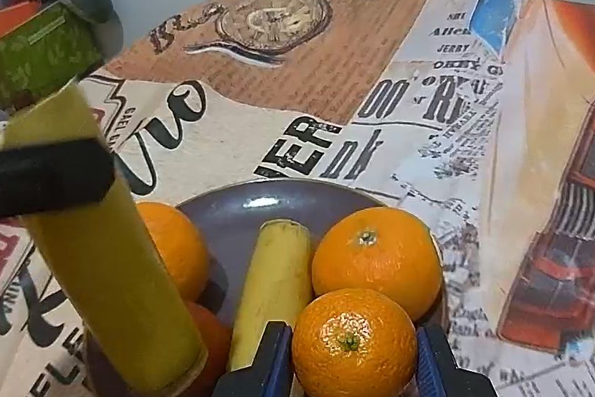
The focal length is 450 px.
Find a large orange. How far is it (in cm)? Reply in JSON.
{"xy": [384, 250], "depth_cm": 19.9}
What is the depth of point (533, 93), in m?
0.324
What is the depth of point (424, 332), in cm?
11.2
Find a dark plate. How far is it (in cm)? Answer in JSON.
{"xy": [229, 218], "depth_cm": 27.6}
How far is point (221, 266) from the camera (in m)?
0.255
